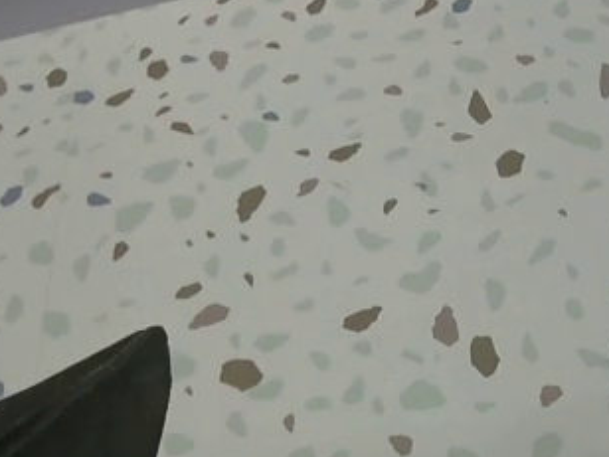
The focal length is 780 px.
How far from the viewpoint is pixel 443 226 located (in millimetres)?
389

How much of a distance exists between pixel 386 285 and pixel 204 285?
3.69 inches

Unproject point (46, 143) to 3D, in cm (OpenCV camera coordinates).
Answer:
(-15.6, -5.2, 49.8)

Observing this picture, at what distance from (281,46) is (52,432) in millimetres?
422

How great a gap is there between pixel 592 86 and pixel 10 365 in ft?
1.114

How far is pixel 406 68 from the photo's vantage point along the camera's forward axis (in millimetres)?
463

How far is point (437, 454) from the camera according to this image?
0.320 meters

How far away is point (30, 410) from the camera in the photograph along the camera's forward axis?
0.106m

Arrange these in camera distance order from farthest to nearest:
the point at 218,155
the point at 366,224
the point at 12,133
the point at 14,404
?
the point at 12,133 → the point at 218,155 → the point at 366,224 → the point at 14,404

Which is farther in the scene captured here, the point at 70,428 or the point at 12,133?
the point at 12,133

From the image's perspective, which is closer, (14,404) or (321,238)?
(14,404)

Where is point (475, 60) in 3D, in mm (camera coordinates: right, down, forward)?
(101, -99, 455)

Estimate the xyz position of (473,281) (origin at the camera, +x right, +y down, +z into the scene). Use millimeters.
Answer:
(81, 25, 365)

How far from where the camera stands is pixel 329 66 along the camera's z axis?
480 millimetres

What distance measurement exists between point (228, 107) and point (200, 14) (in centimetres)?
9.8

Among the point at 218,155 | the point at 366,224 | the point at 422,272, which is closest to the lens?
the point at 422,272

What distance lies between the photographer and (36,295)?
426 mm

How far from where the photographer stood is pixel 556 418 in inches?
12.43

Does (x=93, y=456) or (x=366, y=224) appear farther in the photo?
(x=366, y=224)

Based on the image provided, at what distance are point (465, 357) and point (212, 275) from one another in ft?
0.454

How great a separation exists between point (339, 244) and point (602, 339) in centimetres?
13.8

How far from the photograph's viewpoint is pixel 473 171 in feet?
1.329

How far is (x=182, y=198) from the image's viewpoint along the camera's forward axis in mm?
444
